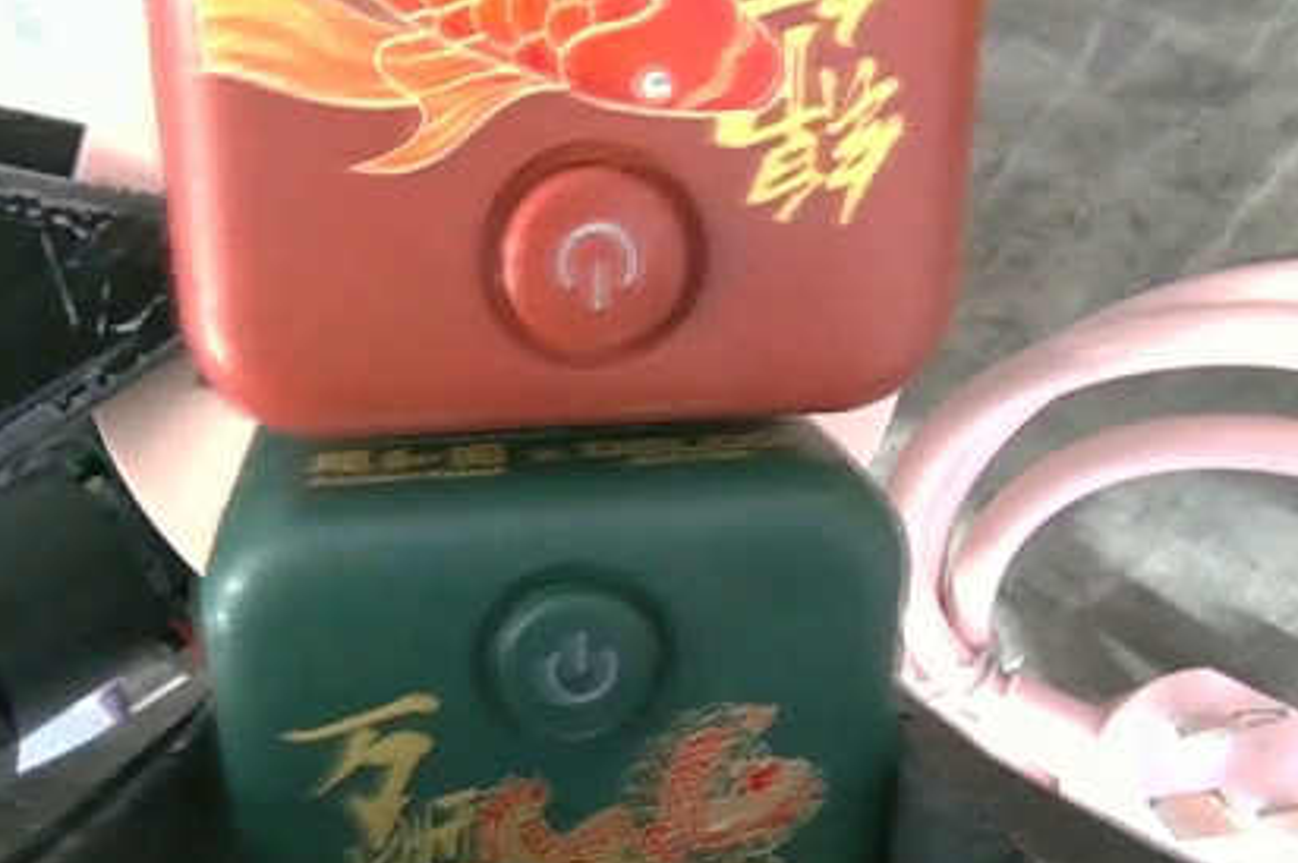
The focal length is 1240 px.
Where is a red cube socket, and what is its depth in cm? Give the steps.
Position in the image: (565, 83)
Edge pixels: (159, 103), (971, 103)
Apparent span = 971 − 159 = 812 px
Real span ≈ 5.6 cm
Distance = focal length × real span ÷ apparent span = 1240 × 5.6 ÷ 812 = 8.6 cm
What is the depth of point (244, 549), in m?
0.09
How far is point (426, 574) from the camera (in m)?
0.09
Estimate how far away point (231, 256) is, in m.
0.09
